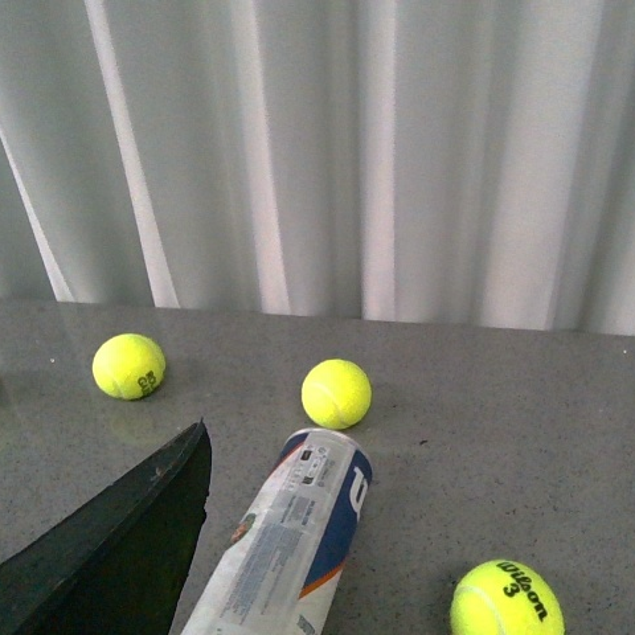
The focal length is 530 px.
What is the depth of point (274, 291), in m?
0.721
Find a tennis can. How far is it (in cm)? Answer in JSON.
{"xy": [293, 536], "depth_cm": 32.0}
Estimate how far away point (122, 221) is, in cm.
70.3
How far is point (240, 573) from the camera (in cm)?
30.1
